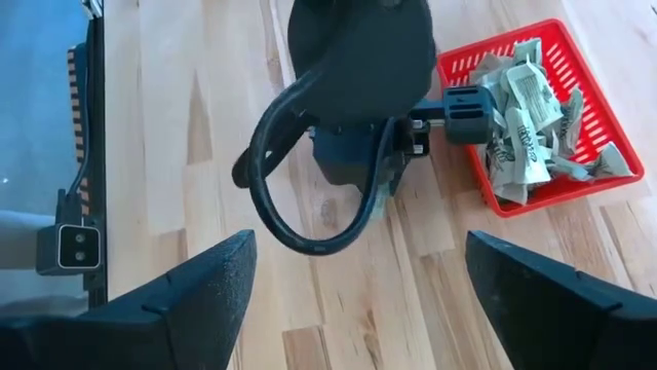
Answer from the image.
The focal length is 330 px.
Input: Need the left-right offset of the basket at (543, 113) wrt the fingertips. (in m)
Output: Roughly 0.161 m right.
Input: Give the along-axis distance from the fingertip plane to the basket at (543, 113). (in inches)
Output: Still 7.0 in.
